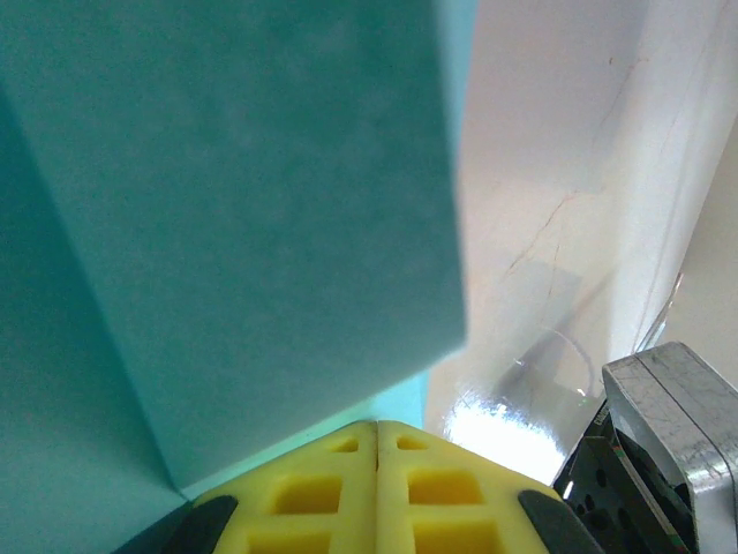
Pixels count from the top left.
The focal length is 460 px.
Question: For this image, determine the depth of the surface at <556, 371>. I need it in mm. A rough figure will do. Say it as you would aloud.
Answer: Two hundred nine millimetres.

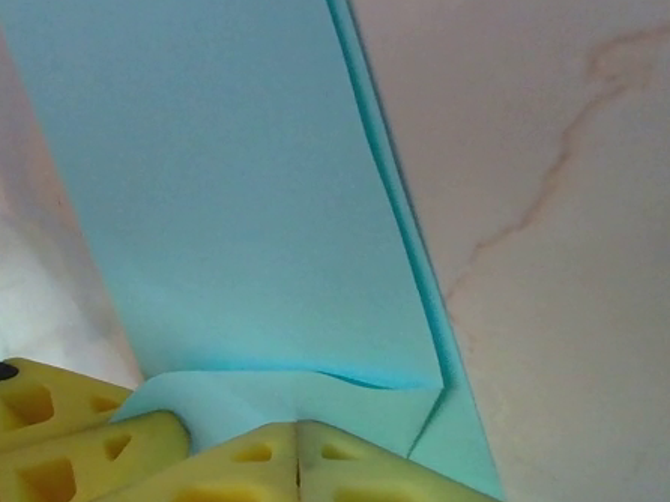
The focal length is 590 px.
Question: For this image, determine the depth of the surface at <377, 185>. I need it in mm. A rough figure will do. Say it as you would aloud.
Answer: Sixty-five millimetres.

